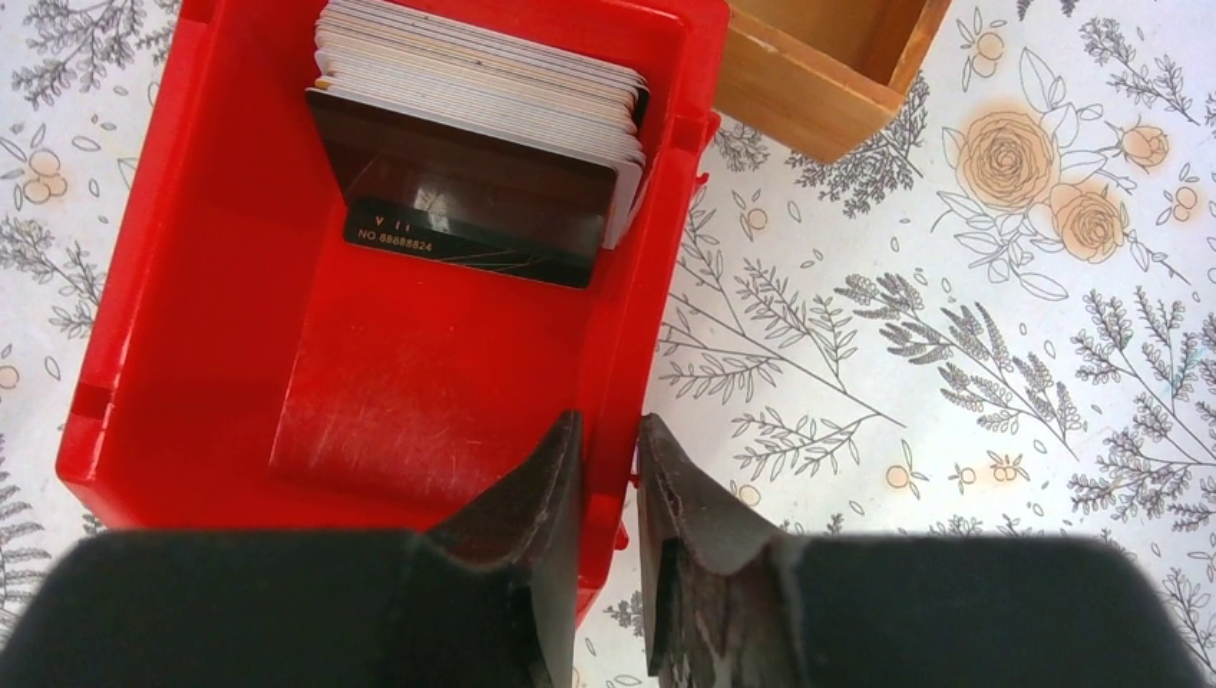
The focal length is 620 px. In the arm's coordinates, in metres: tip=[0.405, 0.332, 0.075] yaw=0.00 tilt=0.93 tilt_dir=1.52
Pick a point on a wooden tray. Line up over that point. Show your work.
Wooden tray: at (820, 60)
Going straight down, the gripper lands at: (598, 412)
Gap right in the image ≈ 0.063 m
Gap up in the image ≈ 0.104 m
Image right, in the arm's axes = (cos(yaw), sin(yaw)) = (cos(0.00), sin(0.00)) = (1.000, 0.000)
Image up, in the arm's axes = (-sin(yaw), cos(yaw)) = (0.000, 1.000)
Move = gap right · image right + gap up · image up = 0.063 · (1.000, 0.000) + 0.104 · (0.000, 1.000) = (0.063, 0.104) m
New position = tip + move = (0.405, 0.332) + (0.063, 0.104) = (0.468, 0.436) m
Length of the move = √(0.063² + 0.104²) = 0.122 m
Already lined up (within 0.02 m)? 0.122 ≥ 0.02, so no
